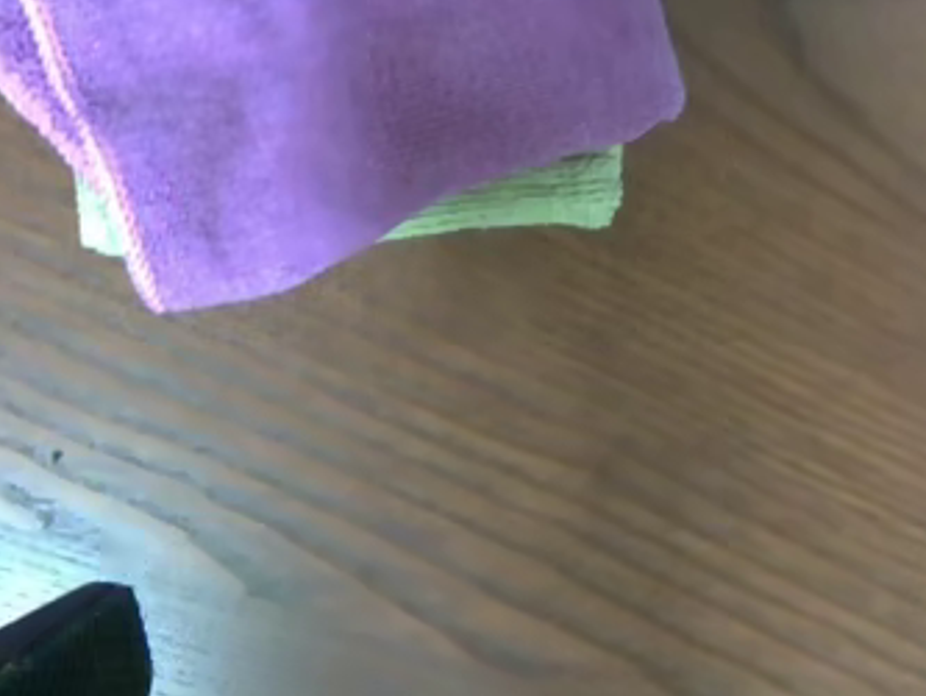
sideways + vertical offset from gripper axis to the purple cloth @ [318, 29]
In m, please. 0.055 left, 0.039 up
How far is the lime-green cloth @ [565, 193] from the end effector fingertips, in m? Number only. 0.192
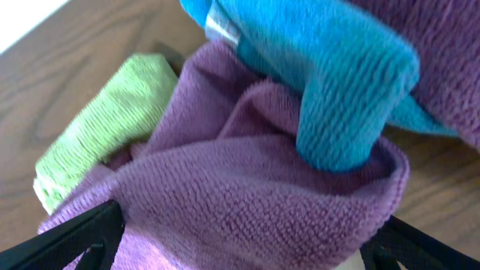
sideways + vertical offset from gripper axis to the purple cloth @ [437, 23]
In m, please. 0.071 right, 0.071 up
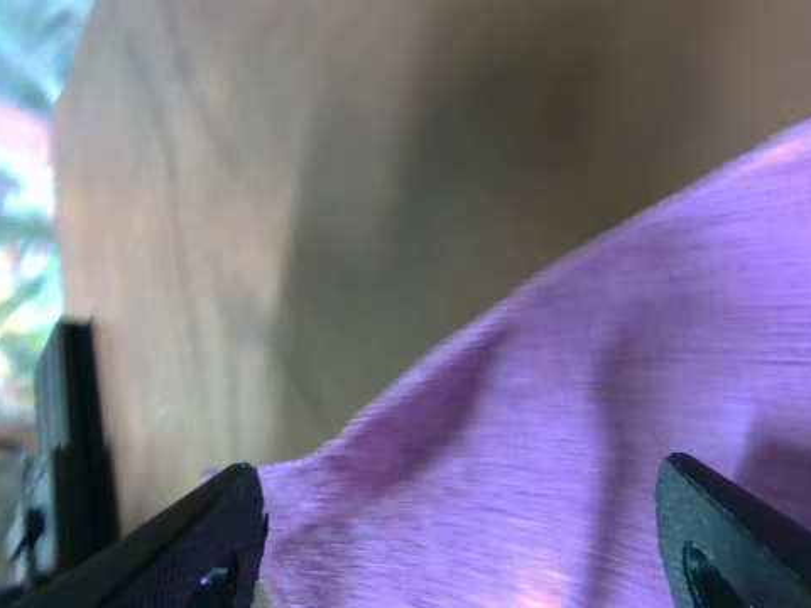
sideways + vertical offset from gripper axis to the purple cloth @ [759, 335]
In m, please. 0.061 right, 0.021 up
